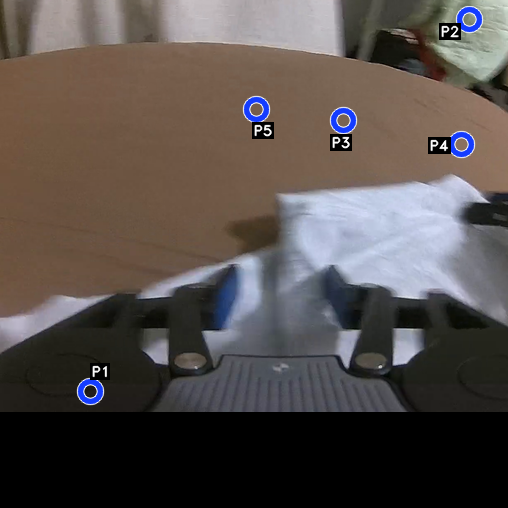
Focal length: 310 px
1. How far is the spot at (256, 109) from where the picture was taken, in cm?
31.5 centimeters or so.
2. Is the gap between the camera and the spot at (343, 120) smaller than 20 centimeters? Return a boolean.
false
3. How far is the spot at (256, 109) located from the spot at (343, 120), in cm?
They're about 9.7 centimeters apart.
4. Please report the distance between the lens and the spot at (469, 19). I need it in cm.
Close to 73.1 centimeters.
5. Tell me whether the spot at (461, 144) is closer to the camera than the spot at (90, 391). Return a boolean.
false
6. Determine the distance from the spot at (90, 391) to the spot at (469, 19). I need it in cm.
~123.8 centimeters
